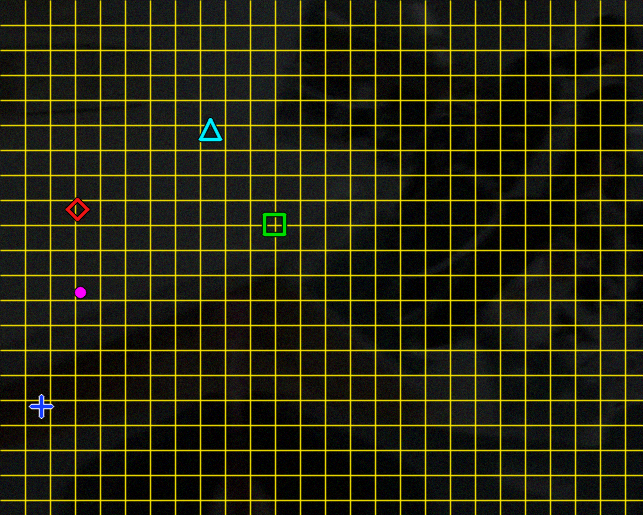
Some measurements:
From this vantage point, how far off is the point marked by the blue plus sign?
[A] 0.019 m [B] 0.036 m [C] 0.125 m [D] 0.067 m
C
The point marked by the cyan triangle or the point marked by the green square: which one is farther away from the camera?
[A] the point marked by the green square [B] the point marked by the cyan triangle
B
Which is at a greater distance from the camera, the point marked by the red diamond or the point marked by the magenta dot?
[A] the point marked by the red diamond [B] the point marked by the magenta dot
A
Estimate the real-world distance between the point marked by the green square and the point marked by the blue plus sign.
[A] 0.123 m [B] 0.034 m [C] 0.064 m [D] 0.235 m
D
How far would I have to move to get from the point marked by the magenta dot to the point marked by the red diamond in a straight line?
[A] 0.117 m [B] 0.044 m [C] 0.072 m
C
